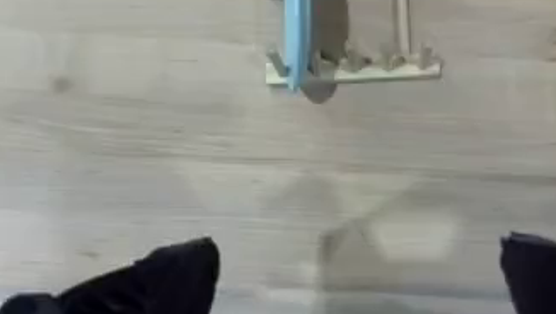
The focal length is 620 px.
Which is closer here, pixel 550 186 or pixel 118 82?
pixel 550 186

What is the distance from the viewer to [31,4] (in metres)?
0.51

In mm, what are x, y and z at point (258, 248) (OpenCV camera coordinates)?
(-14, 68, 466)

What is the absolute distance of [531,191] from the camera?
0.44 m

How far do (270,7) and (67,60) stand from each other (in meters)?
0.16

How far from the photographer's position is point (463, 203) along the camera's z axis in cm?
44.7

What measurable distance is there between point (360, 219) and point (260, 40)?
6.06 inches

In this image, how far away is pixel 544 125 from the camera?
0.44 meters

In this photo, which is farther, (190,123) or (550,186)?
(190,123)

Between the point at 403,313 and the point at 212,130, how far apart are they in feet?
0.65

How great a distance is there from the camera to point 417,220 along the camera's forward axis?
0.45 metres

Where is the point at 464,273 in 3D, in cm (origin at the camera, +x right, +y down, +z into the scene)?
(13.7, 8.6, 44.2)

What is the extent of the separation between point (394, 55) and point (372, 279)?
16.4cm

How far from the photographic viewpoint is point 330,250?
45.8 cm

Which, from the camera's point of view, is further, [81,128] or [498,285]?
[81,128]

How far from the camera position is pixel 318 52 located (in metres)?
0.46

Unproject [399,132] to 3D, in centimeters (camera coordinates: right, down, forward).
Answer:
(9.1, -1.8, 45.9)

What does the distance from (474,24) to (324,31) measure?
0.11 meters

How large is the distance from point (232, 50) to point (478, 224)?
225mm

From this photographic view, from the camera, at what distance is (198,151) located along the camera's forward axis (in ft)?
1.57

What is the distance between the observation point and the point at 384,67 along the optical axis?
17.71 inches
